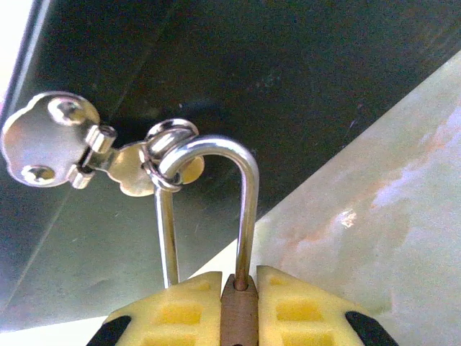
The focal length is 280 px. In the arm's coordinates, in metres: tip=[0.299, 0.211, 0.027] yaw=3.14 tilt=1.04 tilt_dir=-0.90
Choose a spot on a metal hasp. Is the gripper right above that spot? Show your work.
Metal hasp: at (54, 140)
Going straight down, the gripper lands at: (237, 283)
Error right in the image: about 0.008 m, after correcting for the viewing angle (in raw pixels, the point is left of the landing spot)
Error up in the image: about 0.031 m
Image right, in the arm's axes = (cos(yaw), sin(yaw)) = (cos(3.14), sin(3.14)) = (-1.000, 0.002)
Image up, in the arm's axes = (-sin(yaw), cos(yaw)) = (-0.002, -1.000)
Move = error right * image right + error up * image up = 0.008 * (-1.000, 0.002) + 0.031 * (-0.002, -1.000) = (-0.008, -0.031) m
Target = tip + move = (0.299, 0.211) + (-0.008, -0.031) = (0.291, 0.180) m
Distance to move = sqrt((-0.008)^2 + (-0.031)^2) = 0.032 m
Lined up (within 0.02 m)? 0.032 >= 0.02, so no
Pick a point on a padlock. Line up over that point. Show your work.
Padlock: at (239, 317)
Going straight down, the gripper lands at: (237, 283)
Error right in the image: about 0.015 m
Error up in the image: about -0.007 m
Image right, in the arm's axes = (cos(yaw), sin(yaw)) = (cos(3.14), sin(3.14)) = (-1.000, 0.002)
Image up, in the arm's axes = (-sin(yaw), cos(yaw)) = (-0.002, -1.000)
Move = error right * image right + error up * image up = 0.015 * (-1.000, 0.002) + (-0.007) * (-0.002, -1.000) = (-0.015, 0.007) m
Target = tip + move = (0.299, 0.211) + (-0.015, 0.007) = (0.284, 0.218) m
Distance to move = sqrt((-0.015)^2 + 0.007^2) = 0.017 m
Lined up to begin with (within 0.02 m)? 0.017 < 0.02, so yes
